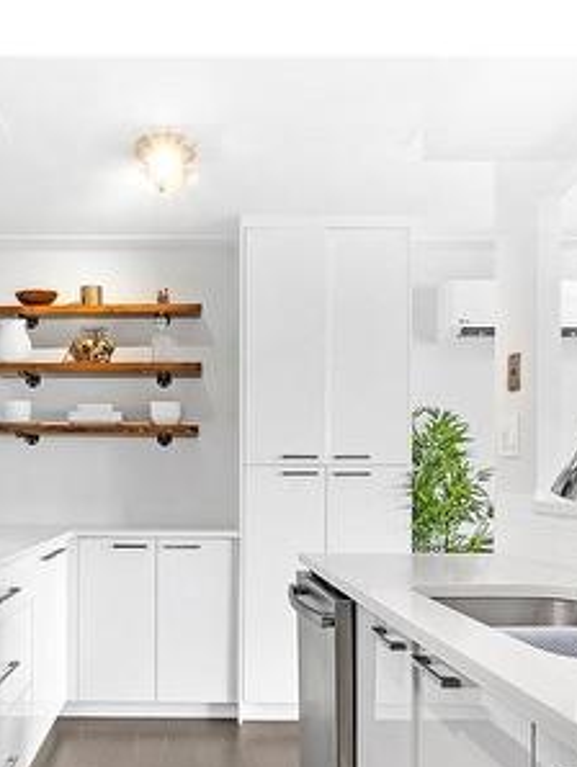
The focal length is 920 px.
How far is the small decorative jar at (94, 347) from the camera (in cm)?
461.7
